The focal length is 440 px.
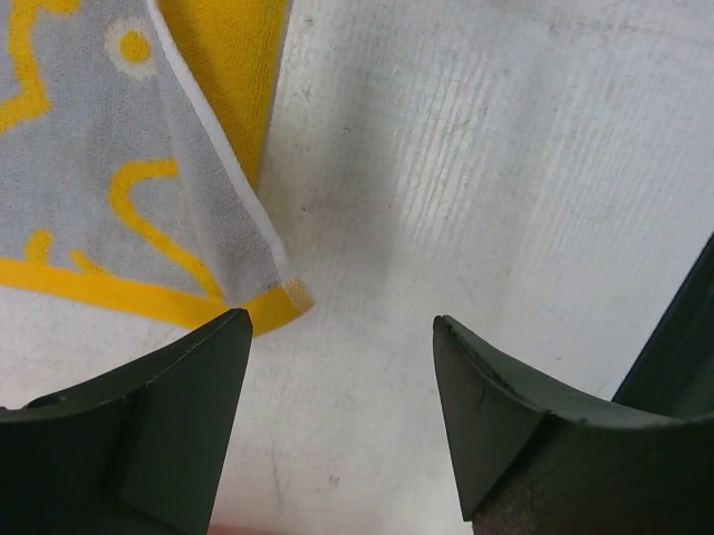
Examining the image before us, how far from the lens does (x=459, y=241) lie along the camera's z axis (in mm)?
194

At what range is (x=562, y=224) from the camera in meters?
0.193

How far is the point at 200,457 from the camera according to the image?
106mm

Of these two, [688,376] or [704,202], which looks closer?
[704,202]

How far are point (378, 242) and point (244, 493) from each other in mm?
174

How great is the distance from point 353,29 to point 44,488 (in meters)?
0.158

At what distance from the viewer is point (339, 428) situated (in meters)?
0.239

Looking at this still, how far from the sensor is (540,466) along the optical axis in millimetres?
64

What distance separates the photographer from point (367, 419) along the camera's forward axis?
237mm

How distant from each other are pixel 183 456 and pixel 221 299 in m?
0.109

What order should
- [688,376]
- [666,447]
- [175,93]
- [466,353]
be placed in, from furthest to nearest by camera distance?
[688,376] > [175,93] > [466,353] > [666,447]

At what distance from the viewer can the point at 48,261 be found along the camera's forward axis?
7.43 inches

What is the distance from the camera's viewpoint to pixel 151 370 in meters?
0.092

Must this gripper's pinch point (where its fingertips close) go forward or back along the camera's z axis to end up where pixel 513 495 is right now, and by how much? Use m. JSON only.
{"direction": "back", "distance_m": 0.075}

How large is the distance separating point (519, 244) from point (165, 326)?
0.550ft

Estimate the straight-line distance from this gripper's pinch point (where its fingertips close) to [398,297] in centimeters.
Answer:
6.2

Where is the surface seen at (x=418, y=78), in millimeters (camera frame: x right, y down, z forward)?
(24, -73, 165)

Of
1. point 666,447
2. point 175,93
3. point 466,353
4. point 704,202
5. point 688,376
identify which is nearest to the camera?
point 666,447

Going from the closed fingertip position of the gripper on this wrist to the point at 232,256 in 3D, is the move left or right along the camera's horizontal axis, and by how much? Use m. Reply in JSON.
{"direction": "left", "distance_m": 0.040}

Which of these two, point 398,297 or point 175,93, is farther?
point 398,297

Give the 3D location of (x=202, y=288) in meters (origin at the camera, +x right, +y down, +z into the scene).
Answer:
(-0.068, 0.007, 0.197)

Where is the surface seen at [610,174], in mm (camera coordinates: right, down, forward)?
(109, -42, 184)

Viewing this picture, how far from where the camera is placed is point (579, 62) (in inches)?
6.50

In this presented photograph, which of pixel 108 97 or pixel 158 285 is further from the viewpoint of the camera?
pixel 158 285

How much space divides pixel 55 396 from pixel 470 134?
0.159m

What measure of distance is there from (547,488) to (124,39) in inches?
7.18

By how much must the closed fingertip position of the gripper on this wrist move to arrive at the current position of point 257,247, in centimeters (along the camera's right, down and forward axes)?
(-3.0, -2.6, 0.8)
